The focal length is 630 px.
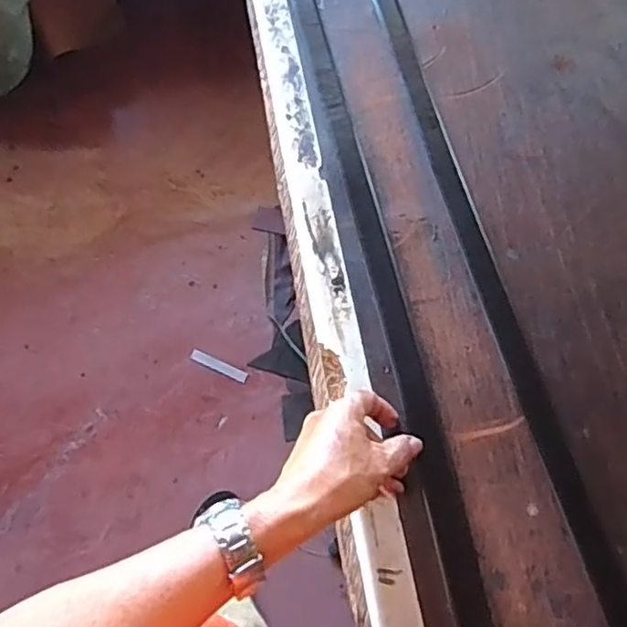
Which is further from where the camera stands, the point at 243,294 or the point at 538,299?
the point at 243,294

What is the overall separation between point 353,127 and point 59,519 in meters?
1.05

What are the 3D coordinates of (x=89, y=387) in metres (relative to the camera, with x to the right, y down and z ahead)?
(-0.496, 0.157, 1.450)

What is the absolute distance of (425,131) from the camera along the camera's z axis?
2.146 ft

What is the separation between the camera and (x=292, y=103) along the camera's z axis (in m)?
0.67

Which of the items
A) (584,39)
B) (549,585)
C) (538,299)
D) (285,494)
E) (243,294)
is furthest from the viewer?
(243,294)

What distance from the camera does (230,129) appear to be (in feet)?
5.49

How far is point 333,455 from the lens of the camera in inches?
18.32

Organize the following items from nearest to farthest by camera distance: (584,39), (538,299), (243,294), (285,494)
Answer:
(285,494) → (538,299) → (584,39) → (243,294)

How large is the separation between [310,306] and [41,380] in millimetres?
1045

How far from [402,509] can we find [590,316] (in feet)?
0.81

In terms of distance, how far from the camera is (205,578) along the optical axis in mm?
399

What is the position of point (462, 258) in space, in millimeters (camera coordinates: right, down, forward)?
(147, -56, 605)

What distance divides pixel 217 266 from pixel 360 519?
1046mm

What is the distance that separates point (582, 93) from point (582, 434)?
370 mm

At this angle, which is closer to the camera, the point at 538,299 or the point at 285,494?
the point at 285,494

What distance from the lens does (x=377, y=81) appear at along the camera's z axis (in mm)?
678

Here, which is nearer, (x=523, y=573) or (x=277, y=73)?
(x=523, y=573)

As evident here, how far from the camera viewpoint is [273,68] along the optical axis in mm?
697

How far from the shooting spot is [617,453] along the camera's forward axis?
21.26 inches

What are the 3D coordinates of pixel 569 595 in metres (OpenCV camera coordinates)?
(0.205, 0.221, 0.509)

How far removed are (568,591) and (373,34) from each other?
0.59 metres

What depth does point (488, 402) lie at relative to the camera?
0.56 m
